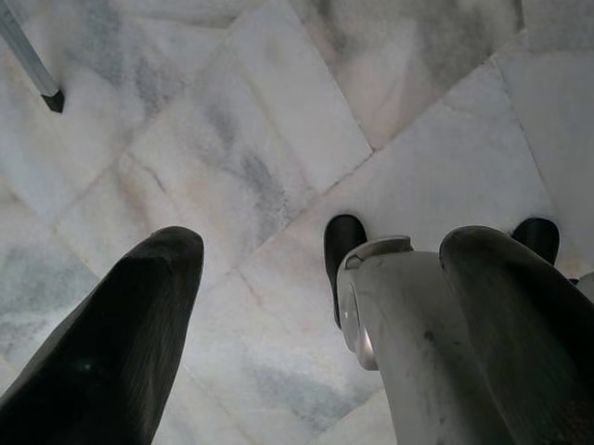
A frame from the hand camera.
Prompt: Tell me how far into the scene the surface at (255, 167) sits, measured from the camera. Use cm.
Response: Around 61.1 centimeters.

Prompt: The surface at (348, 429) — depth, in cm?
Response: 64.4 centimeters or so.

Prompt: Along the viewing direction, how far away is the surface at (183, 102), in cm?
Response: 61.0 centimeters, roughly.

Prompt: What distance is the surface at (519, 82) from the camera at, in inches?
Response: That's 22.5 inches.

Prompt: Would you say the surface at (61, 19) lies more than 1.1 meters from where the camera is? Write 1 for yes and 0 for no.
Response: 0

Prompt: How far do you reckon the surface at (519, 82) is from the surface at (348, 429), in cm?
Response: Looks like 63.0 centimeters.

